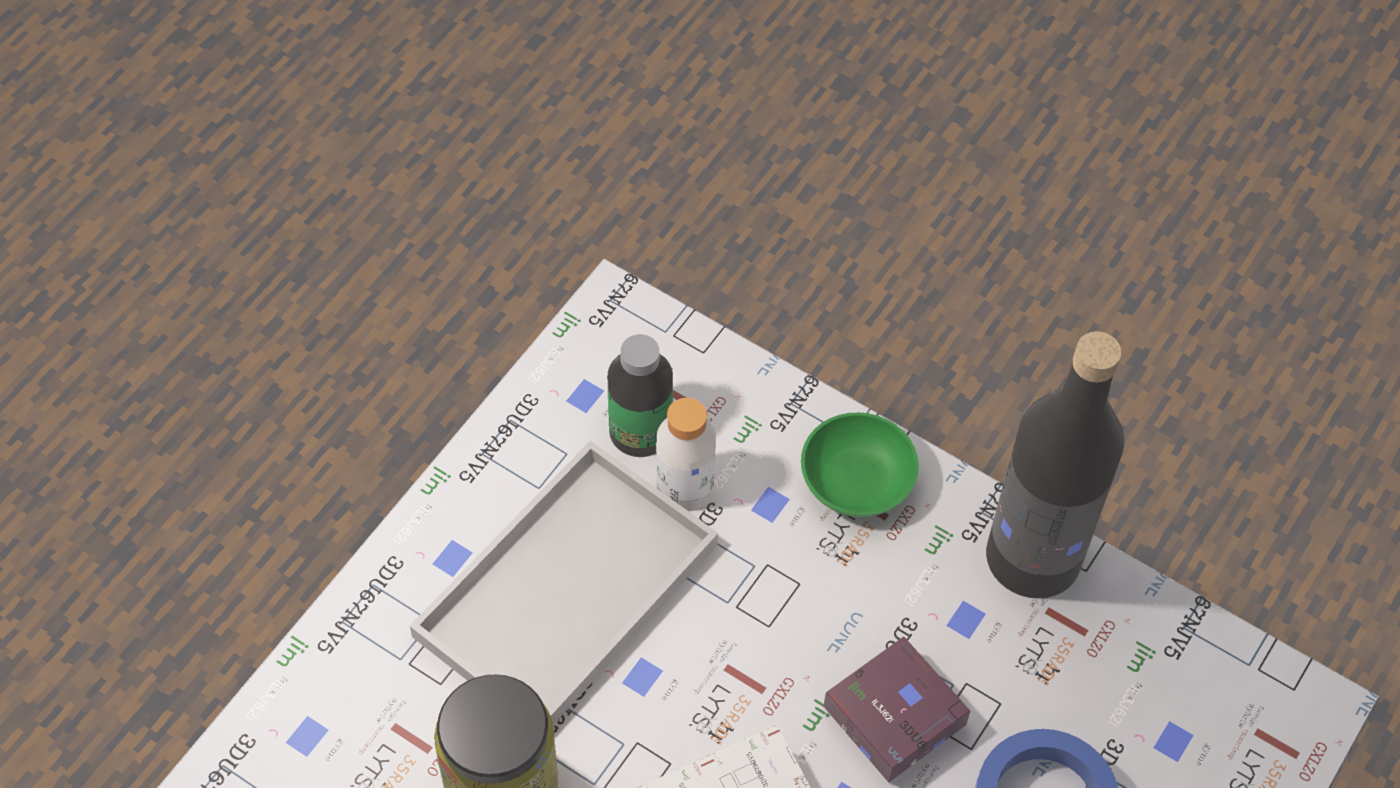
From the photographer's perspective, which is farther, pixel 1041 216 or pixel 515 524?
pixel 1041 216

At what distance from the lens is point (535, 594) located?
1.74 m

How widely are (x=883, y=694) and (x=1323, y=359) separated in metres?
1.34

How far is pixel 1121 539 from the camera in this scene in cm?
267.8

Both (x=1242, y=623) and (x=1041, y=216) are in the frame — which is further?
(x=1041, y=216)

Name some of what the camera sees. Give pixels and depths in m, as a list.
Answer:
- tray [567, 581]: 1.745 m
- bottle [1058, 477]: 1.589 m

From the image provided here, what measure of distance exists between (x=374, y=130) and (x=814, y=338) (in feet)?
2.17

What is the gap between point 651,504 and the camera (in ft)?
5.84

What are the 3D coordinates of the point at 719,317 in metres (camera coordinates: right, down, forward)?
(0.025, -0.097, 2.833)

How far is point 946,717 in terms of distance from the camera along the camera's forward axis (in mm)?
1664

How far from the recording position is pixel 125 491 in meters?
2.69

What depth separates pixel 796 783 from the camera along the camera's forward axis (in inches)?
64.12

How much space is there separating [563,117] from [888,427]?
51.37 inches

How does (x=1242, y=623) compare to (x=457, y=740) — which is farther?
(x=1242, y=623)

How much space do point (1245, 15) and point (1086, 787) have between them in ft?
5.66

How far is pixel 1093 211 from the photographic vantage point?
9.614 ft

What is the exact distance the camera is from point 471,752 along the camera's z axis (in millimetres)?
1553

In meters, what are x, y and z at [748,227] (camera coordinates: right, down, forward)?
(0.063, -0.216, 2.907)
